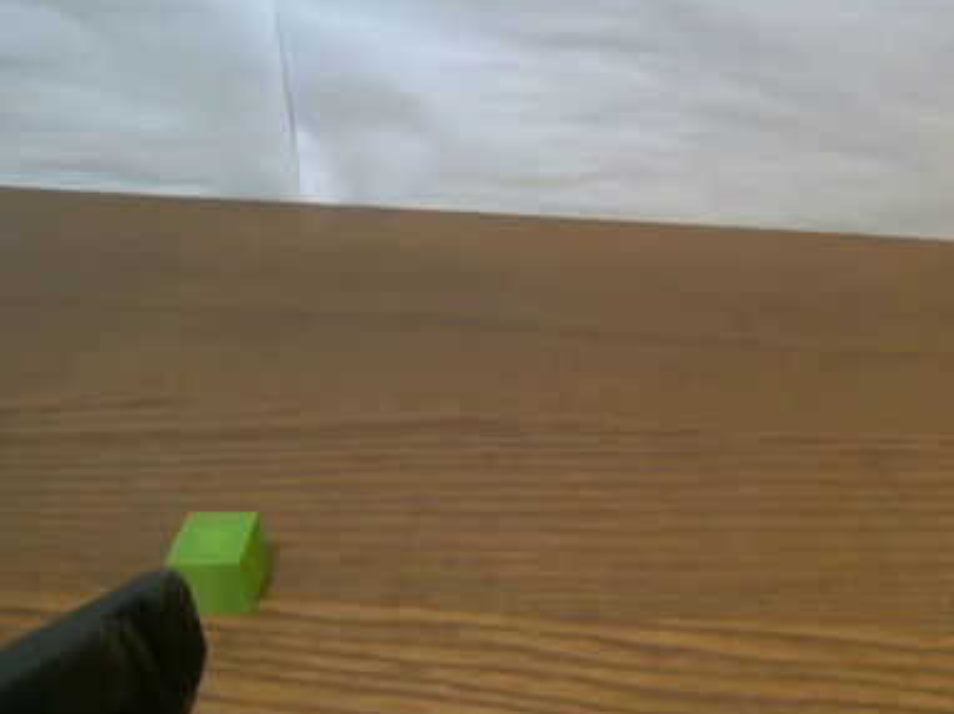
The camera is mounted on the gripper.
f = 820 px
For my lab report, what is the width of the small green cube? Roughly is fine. 3 centimeters
